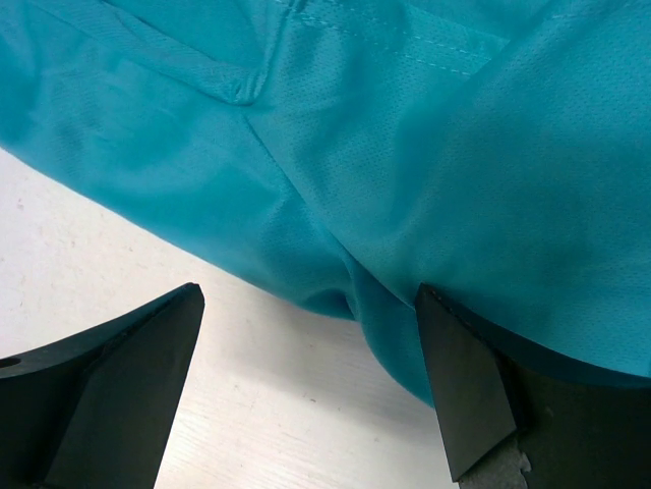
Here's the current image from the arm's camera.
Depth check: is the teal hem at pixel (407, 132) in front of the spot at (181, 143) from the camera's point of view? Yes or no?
yes
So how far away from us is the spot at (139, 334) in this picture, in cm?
Its depth is about 9.9 centimetres.
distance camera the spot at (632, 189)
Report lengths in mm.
The camera is 111 millimetres from the spot at (632, 189).
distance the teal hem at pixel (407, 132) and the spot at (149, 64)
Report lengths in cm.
Approximately 11.2 centimetres.
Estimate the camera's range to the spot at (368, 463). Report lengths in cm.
Looks like 20.5 centimetres.
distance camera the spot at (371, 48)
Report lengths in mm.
133 millimetres, roughly.
